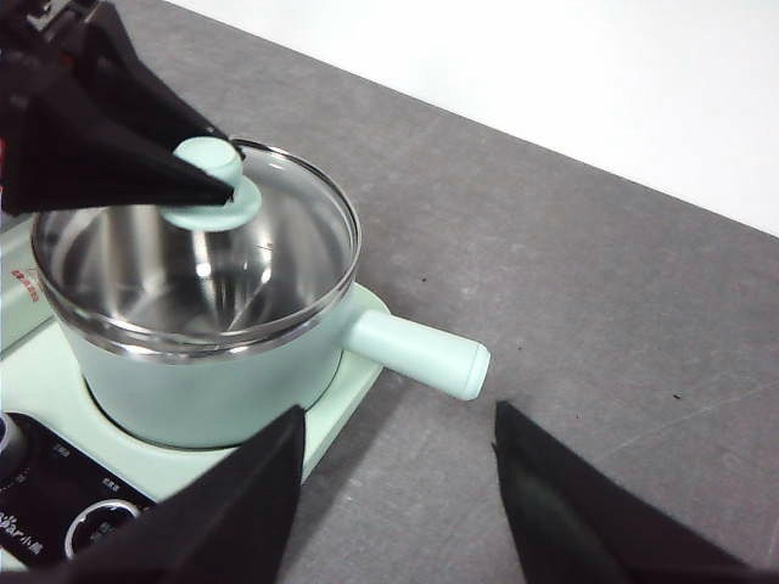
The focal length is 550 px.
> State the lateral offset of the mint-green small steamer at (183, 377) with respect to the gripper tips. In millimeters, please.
Left by 98 millimeters.
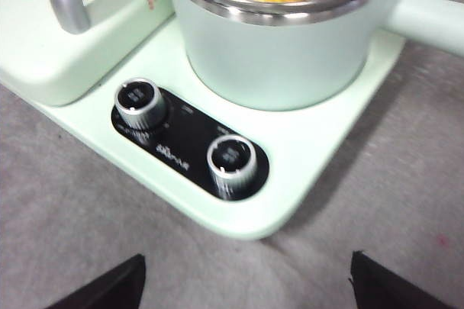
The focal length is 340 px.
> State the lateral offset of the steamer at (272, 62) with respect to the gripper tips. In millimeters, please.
Right by 15 millimeters.
